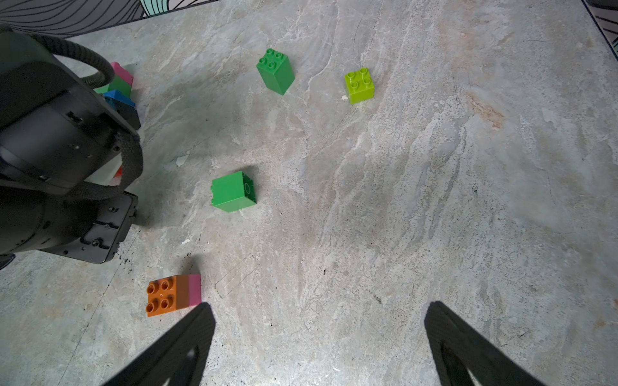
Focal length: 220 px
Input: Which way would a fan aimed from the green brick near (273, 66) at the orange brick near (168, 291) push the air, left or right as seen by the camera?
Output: left
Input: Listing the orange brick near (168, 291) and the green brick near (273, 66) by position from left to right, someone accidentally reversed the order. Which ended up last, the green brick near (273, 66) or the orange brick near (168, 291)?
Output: the orange brick
